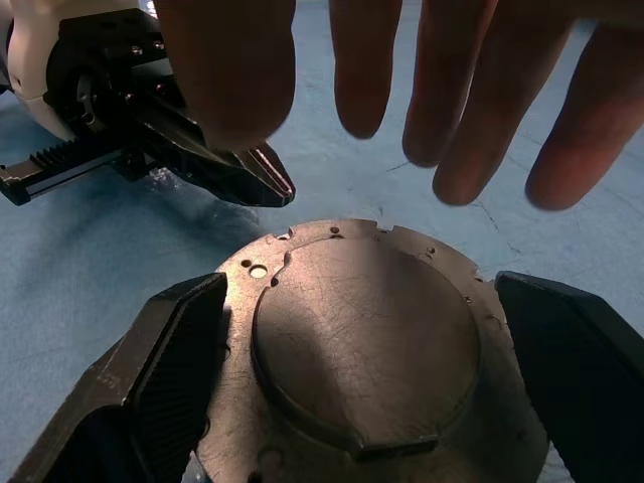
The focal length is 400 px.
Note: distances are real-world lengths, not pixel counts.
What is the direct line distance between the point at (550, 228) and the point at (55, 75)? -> The distance separating the point at (550, 228) and the point at (55, 75) is roughly 225 mm.
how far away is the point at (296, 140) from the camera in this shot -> Looking through the camera, the point at (296, 140) is about 234 mm away.
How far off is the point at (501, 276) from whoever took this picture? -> Measured from the camera, the point at (501, 276) is 99 mm away.
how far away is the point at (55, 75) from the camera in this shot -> The distance from the camera to the point at (55, 75) comes out to 148 mm.
